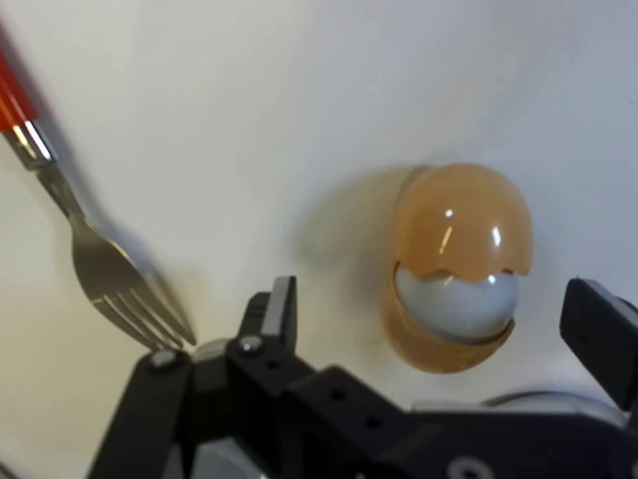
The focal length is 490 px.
1. Distance of the egg at (466,216) from the lens?
1: 14 centimeters 2: 7 centimeters
1
2. If I'm looking through this camera, how far away is the fork at (109,273)?
1: 13 centimeters 2: 19 centimeters 3: 28 centimeters
2
3. Checking: how far is the point at (381,205) from my camera right now?
1: 11 centimeters 2: 17 centimeters
2
4. If you stretched a string from the egg at (466,216) straight to the fork at (109,273), how long would it be?
1: 13 centimeters 2: 25 centimeters
1
